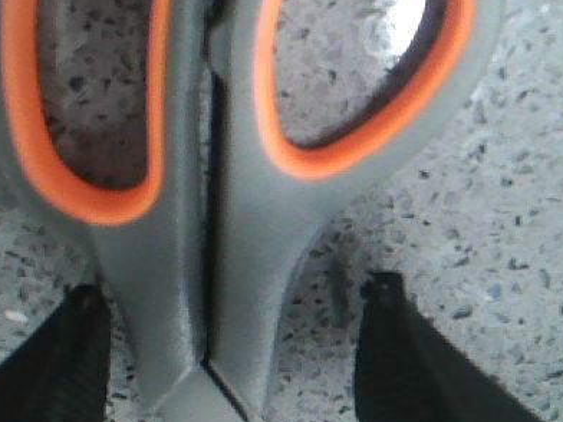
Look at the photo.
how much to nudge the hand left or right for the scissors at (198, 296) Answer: 6 millimetres to the left
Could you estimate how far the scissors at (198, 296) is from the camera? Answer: 125 millimetres
